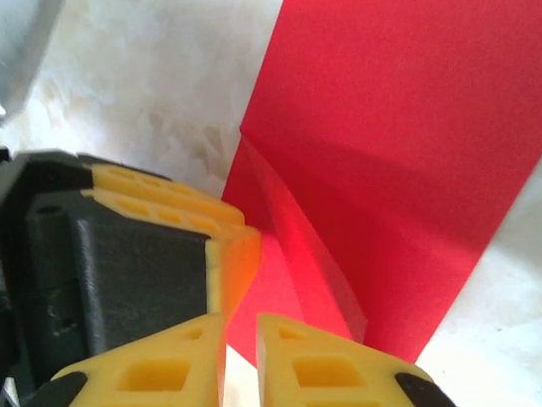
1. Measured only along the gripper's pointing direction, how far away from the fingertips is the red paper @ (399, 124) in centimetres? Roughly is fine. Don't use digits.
Five centimetres.
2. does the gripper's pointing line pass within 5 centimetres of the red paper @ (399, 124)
Nope.
